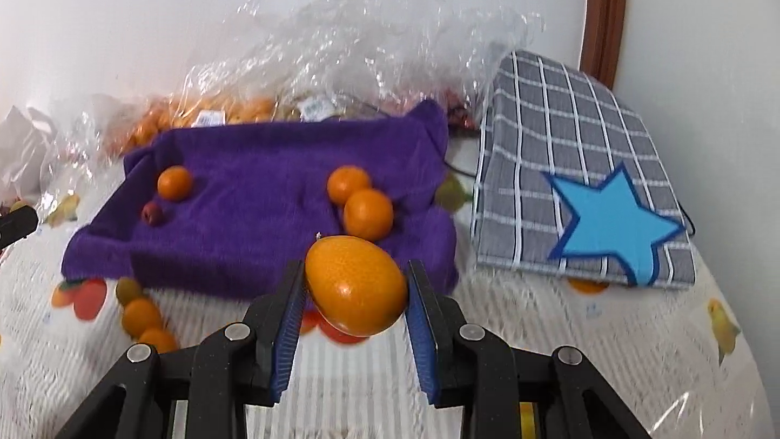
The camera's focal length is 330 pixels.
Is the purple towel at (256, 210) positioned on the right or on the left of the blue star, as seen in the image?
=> left
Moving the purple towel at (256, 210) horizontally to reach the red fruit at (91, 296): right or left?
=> left
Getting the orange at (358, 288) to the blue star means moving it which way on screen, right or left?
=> right
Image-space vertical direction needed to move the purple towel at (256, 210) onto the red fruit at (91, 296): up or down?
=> down
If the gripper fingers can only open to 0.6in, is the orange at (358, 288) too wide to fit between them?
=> yes
